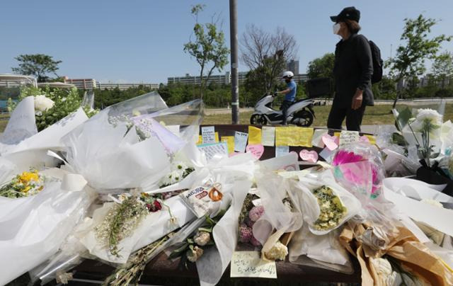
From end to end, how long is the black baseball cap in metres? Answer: 0.26 meters.
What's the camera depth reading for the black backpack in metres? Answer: 2.96 meters.
